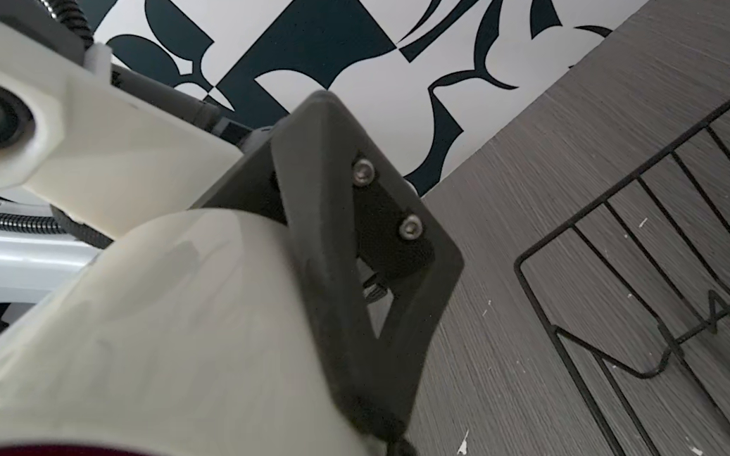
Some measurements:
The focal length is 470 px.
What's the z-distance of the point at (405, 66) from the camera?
around 63.8 centimeters
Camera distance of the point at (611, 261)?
around 42.3 centimeters
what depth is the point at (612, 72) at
around 54.2 centimeters
